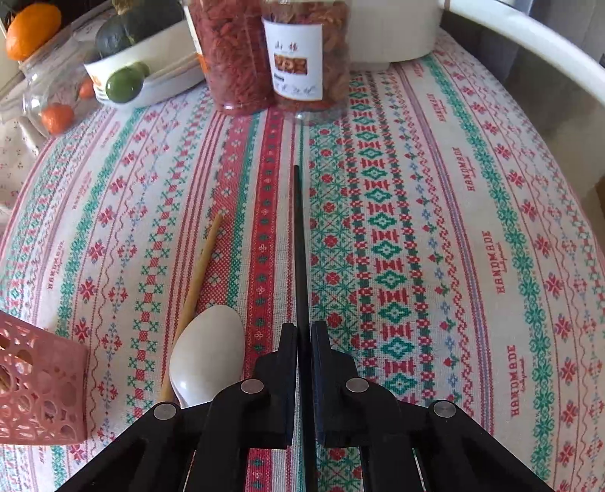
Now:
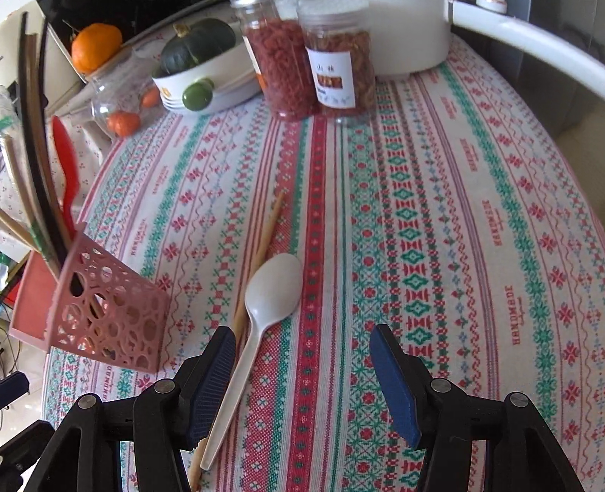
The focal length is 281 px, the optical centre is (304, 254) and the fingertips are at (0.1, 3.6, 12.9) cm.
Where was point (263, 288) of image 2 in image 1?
[191, 363]
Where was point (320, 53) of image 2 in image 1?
[281, 25]
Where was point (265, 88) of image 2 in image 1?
[208, 73]
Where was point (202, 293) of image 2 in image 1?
[122, 349]
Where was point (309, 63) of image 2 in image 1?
[265, 40]
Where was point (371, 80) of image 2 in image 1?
[344, 69]
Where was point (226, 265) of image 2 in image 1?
[147, 316]
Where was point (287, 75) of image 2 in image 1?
[236, 57]
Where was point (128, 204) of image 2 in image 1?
[49, 220]
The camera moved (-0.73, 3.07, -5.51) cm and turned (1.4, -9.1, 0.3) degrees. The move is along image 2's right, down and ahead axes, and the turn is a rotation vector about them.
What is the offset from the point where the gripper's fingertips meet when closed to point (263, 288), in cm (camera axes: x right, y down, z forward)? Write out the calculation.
In image 1: (191, 363)
Lens distortion: too large to triangulate
Depth by eye ≈ 17.7 cm
Right of the camera = (x - centre x) · depth / focal length = (263 - 304) · 17.7 / 281 = -2.6 cm
Down from the camera = (y - centre y) · depth / focal length = (288 - 254) · 17.7 / 281 = 2.1 cm
Offset = (right, down, depth) - fingertips = (-2.6, 2.1, 17.7) - (0.1, 3.6, 12.9) = (-2.7, -1.5, 4.8) cm
If I closed now, would that point be between the fingertips? no
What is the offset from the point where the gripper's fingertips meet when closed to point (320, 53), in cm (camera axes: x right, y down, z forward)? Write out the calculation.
In image 1: (281, 25)
Lens distortion: too large to triangulate
Depth by eye ≈ 18.1 cm
Right of the camera ≈ 1.3 cm
Down from the camera ≈ -16.0 cm
Offset = (right, down, depth) - fingertips = (1.3, -16.0, 18.1) - (0.1, 3.6, 12.9) = (1.2, -19.6, 5.2) cm
If I closed now, would that point be between the fingertips? no
